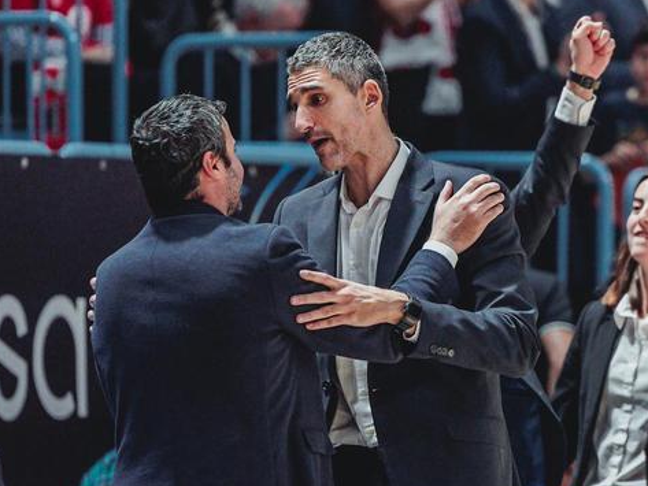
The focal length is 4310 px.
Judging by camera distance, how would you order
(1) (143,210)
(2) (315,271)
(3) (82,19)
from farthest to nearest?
(3) (82,19) > (1) (143,210) > (2) (315,271)

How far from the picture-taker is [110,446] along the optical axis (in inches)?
578

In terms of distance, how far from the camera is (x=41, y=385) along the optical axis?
14.2 meters

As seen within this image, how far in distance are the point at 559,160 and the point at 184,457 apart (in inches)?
89.5

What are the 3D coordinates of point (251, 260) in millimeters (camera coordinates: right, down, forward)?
(-151, 37, 8944)

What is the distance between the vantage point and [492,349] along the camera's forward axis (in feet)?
31.1

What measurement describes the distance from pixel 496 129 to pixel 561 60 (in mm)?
617

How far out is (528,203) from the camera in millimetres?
10987

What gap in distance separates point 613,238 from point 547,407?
5.24 metres

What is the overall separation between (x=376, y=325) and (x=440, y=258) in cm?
48

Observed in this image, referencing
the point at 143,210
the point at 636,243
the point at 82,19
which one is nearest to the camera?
the point at 636,243

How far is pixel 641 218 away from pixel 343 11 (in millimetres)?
9197

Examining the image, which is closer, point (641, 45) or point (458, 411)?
point (458, 411)

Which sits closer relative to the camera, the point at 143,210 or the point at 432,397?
the point at 432,397

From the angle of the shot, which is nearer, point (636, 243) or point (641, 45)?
point (636, 243)

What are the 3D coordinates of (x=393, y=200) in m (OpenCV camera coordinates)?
(0.16, -0.10, 10.10)

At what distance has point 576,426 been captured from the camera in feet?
41.5

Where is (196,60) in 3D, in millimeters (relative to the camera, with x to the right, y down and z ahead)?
(-586, -838, 19851)

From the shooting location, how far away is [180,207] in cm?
915

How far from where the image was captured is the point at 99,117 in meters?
19.4

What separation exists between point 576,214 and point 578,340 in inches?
185

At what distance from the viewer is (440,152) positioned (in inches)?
786

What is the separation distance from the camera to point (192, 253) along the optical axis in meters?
8.97
